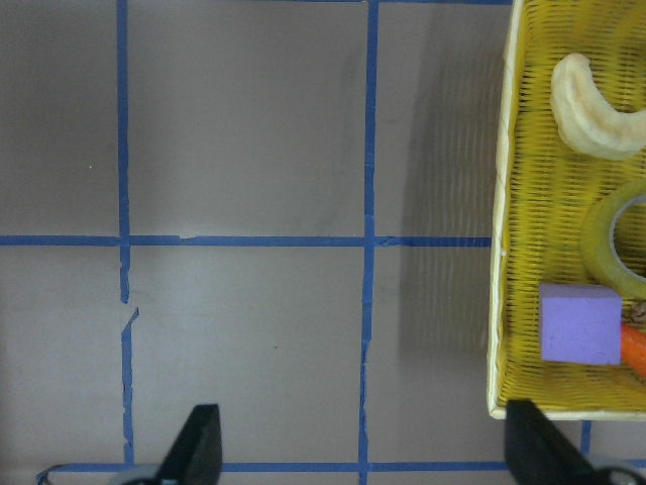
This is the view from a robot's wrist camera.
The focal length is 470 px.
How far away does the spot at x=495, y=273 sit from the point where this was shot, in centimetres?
around 40.2 cm
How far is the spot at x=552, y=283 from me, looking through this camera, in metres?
around 0.468 m
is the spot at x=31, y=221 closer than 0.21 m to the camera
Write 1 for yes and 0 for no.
0
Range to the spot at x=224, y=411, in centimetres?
around 48.5 cm
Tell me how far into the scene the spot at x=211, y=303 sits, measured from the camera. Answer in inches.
around 18.7 in
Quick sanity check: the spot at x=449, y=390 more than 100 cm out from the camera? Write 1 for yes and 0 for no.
0
